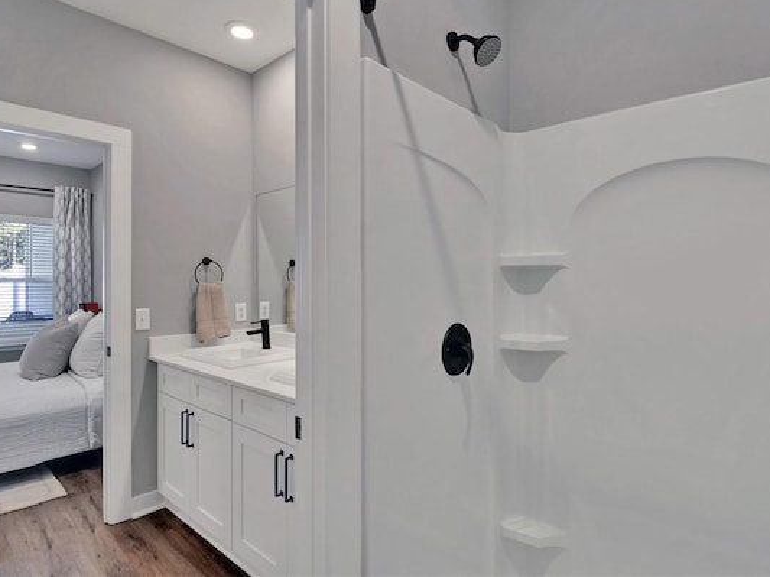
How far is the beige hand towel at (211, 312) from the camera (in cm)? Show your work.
Endpoints: (211, 282), (213, 341)
Physical size ≈ 35.0 cm
Apparent size = √((213 - 211)² + (341 - 282)²) = 59 px
Focal length ≈ 470 px
Depth = focal length × physical size / apparent size = 470 × 35.0 / 59 = 278.8 cm
